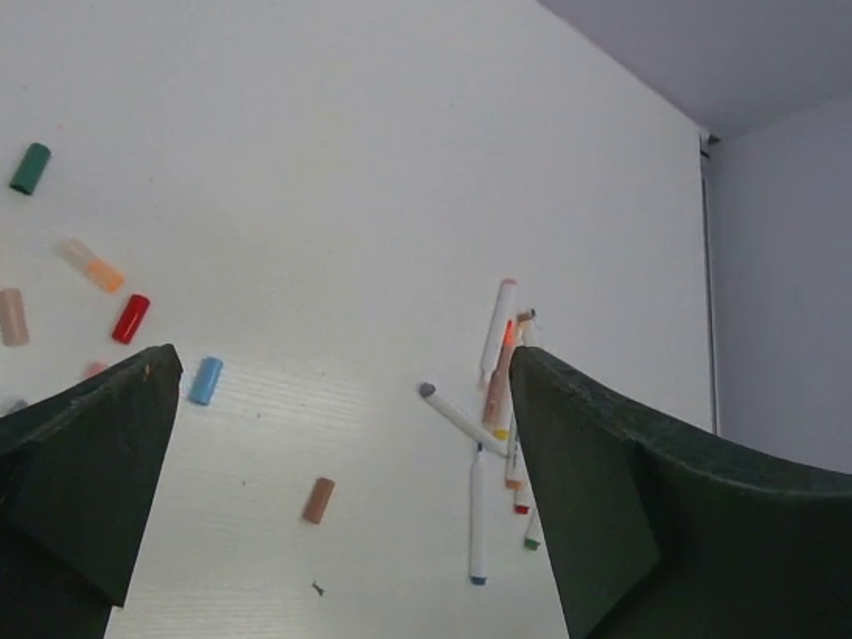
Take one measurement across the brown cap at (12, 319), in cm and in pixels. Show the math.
Real span ≈ 3.1 cm
Edge pixels: (6, 290), (17, 343)
Apparent span = √((17 - 6)² + (343 - 290)²) = 54 px
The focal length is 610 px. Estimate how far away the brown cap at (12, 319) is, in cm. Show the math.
Distance = focal length × real span / apparent span = 610 × 3.1 / 54 = 35.0 cm
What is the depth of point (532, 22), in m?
0.69
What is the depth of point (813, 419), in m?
0.71
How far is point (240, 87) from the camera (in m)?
0.46
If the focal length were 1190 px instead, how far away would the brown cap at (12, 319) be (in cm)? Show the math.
Distance = focal length × real span / apparent span = 1190 × 3.1 / 54 = 68.3 cm
